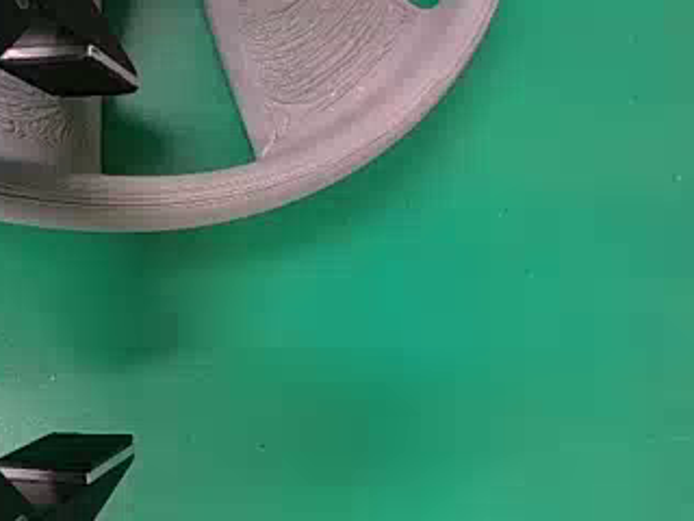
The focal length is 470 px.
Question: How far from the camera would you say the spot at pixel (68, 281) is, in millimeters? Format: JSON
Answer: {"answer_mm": 172}

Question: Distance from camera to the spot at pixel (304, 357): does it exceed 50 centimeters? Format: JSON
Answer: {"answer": false}

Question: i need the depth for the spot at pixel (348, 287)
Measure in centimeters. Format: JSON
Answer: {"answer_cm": 20.9}

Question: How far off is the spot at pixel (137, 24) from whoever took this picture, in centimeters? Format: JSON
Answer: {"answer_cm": 17.6}

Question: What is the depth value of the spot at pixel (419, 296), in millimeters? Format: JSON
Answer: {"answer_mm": 223}

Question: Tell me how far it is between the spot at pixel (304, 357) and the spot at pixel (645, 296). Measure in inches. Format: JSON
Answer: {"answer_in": 8.7}

